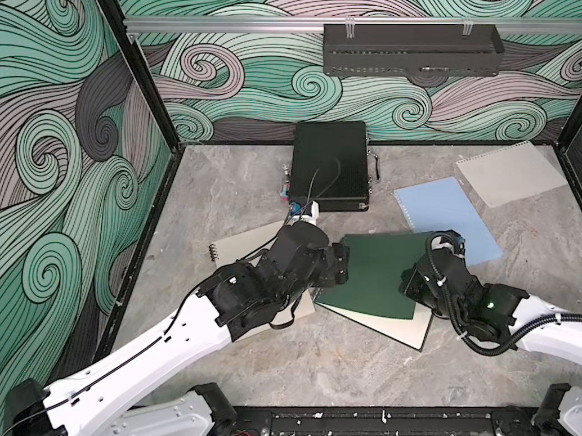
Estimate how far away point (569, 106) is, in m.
1.176
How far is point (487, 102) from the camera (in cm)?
117.6
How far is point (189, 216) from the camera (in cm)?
107.3
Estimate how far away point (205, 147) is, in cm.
124.3
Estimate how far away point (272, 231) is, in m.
1.037
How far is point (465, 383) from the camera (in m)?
0.810
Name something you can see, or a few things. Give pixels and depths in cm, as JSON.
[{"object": "torn lined paper page", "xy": [515, 172], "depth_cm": 116.8}, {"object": "black hard case", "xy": [331, 159], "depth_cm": 114.1}]
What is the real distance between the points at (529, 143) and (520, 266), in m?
0.440
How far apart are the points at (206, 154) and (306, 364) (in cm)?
68.2
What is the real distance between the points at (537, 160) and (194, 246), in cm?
98.6
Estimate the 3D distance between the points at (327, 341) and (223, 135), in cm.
71.6
